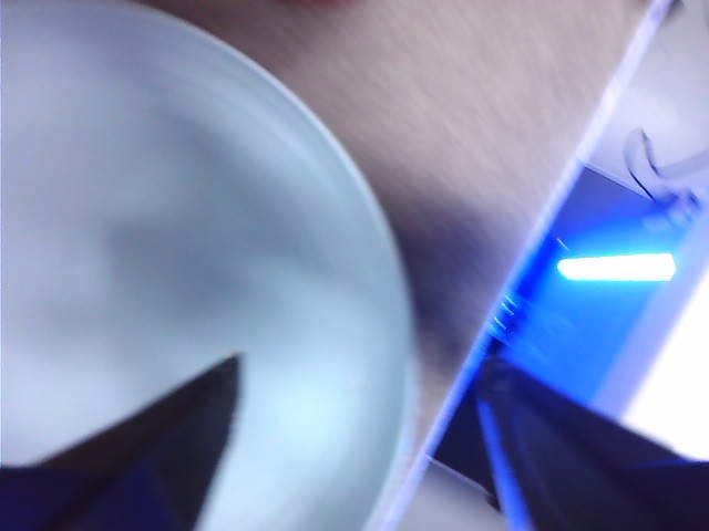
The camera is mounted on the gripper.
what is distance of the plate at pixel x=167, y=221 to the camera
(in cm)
The camera is 17.5 centimetres from the plate at pixel x=167, y=221.

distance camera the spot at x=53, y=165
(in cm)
Maybe 16.8 centimetres.

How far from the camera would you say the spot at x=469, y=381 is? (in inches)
Roughly 6.7 inches from the viewpoint.

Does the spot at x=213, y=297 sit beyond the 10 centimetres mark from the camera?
Yes.

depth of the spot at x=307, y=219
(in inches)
It's about 6.4 inches away.

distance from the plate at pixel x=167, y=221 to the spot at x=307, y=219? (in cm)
5.1 centimetres or so.

